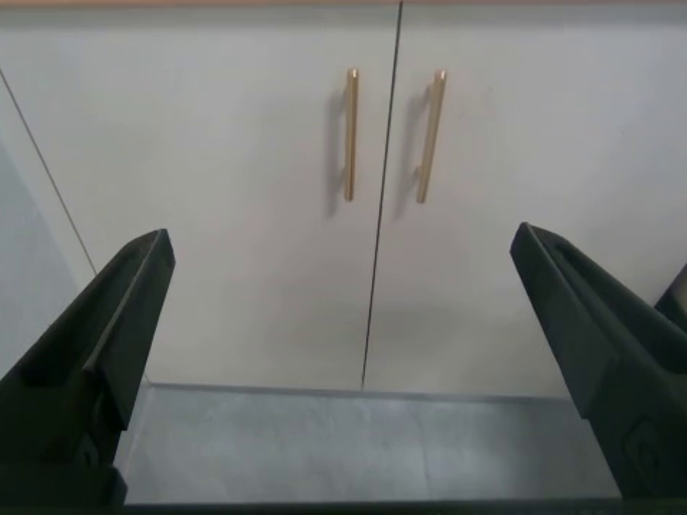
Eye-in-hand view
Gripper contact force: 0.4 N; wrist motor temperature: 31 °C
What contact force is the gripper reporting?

The gripper is reporting a contact force of 0.4 N.

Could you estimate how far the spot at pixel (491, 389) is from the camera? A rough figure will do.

81cm

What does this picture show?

Two dark gripper fingers point toward a closed pair of pale cabinet doors with slim gold-coloured vertical handles, above a grey surface.

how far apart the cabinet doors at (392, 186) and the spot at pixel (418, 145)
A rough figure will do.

6cm

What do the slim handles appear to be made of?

They appear to be made of gold- or brass-coloured metal.

